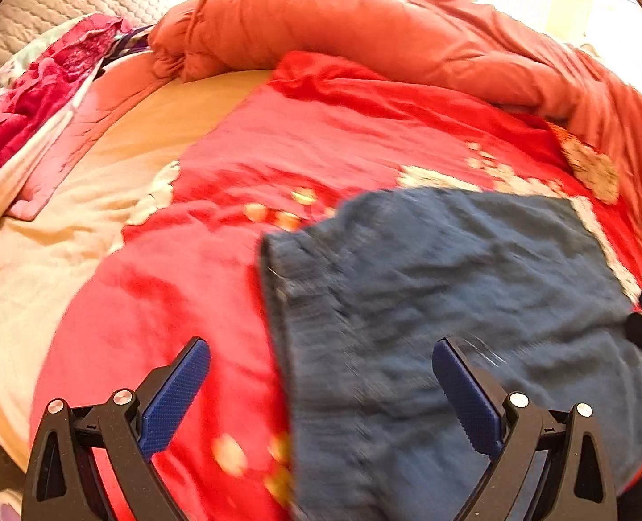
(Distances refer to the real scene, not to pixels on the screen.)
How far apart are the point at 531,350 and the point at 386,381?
123 mm

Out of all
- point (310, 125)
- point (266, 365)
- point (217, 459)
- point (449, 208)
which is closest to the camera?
point (217, 459)

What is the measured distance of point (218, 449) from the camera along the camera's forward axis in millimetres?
107

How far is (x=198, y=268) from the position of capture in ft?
0.583

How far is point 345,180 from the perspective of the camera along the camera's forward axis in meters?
0.255

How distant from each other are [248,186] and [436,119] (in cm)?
33.0

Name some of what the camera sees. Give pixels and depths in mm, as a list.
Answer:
- pants [453,294]: 179 mm
- red blanket [163,303]: 156 mm

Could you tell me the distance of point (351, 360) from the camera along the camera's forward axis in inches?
5.46

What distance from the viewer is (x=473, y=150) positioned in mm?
344

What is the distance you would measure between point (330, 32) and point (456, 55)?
23.6cm

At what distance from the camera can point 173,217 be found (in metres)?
0.211

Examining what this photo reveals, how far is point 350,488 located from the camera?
91 millimetres

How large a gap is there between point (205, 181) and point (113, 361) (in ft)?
0.567

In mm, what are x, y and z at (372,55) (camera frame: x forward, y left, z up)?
(389, -93, 371)

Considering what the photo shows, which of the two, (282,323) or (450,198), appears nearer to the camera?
(282,323)

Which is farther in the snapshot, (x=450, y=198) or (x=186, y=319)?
(x=450, y=198)

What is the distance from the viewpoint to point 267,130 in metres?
0.293

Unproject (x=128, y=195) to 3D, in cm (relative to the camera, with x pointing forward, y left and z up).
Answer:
(24.3, 21.2, 7.3)
